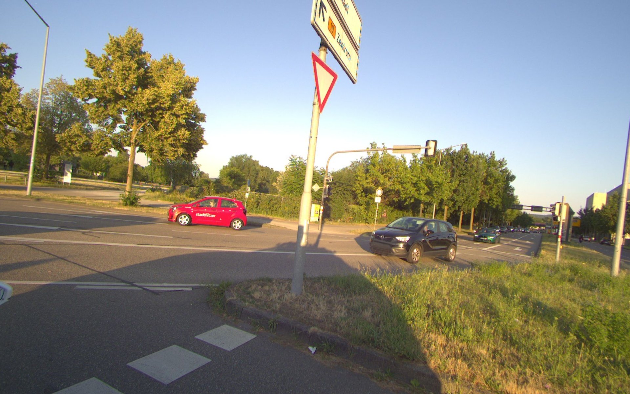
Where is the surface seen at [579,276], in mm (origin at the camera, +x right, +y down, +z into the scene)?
(8392, 2189, 10342)

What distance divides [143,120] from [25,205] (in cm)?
985

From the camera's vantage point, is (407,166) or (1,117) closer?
(1,117)

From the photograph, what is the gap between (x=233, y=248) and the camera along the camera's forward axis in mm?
9802

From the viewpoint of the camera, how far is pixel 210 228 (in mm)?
15132

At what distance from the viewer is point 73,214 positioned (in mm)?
13534

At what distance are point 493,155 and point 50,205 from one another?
196 feet

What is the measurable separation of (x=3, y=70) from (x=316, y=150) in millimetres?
26469

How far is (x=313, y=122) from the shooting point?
188 inches

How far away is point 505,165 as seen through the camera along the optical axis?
183 ft

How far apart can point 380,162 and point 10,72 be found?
3174cm

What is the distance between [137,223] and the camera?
13333mm

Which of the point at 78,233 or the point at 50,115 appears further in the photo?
the point at 50,115

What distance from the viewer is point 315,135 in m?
4.80

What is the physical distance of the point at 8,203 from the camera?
14.7m

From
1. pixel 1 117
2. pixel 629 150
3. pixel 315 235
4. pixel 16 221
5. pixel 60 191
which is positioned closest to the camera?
pixel 16 221

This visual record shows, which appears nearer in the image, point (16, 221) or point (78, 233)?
point (78, 233)

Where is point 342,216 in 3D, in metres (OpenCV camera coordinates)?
(2.75, 1.11, 33.84)

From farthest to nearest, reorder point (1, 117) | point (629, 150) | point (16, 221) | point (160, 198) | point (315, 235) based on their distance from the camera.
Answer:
1. point (160, 198)
2. point (1, 117)
3. point (315, 235)
4. point (629, 150)
5. point (16, 221)

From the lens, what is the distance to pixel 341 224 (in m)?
30.1

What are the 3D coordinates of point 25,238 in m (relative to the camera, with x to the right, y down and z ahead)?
(-6.75, 0.72, 7.49)

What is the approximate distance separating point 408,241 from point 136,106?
16.6 m

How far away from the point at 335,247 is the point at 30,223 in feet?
33.7
